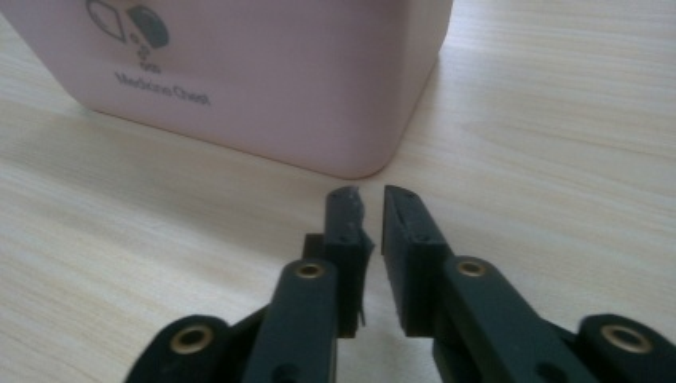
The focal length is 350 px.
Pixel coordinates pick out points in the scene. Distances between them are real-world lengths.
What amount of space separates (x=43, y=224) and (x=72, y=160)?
0.140ft

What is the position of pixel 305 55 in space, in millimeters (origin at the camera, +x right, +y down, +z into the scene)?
(-11, -45, 115)

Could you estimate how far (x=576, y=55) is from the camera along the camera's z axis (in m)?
0.202

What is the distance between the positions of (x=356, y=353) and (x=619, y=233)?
0.113 m

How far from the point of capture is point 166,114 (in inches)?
7.10

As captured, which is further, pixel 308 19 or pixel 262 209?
pixel 262 209

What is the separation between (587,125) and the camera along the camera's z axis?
0.169 meters

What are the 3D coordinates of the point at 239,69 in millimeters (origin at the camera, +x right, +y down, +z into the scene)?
(-37, -46, 132)

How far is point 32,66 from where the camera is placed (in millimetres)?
253

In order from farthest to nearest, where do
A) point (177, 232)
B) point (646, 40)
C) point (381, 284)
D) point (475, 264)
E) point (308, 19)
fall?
point (646, 40) → point (177, 232) → point (381, 284) → point (308, 19) → point (475, 264)

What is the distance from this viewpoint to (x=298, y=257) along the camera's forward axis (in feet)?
0.463

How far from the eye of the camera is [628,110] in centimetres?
17.2

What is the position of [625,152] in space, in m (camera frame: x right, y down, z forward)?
(0.132, -0.018, 0.158)

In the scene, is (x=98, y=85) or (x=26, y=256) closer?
(x=26, y=256)

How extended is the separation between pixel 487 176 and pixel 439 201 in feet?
0.087

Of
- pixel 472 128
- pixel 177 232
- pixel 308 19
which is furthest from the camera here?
pixel 472 128

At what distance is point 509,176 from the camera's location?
15.6cm

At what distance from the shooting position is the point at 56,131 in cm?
20.4

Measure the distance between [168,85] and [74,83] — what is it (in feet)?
0.253

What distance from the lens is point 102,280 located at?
140mm

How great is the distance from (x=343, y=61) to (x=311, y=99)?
2.2cm

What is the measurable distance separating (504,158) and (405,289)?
0.113 m

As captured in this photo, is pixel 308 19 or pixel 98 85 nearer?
pixel 308 19
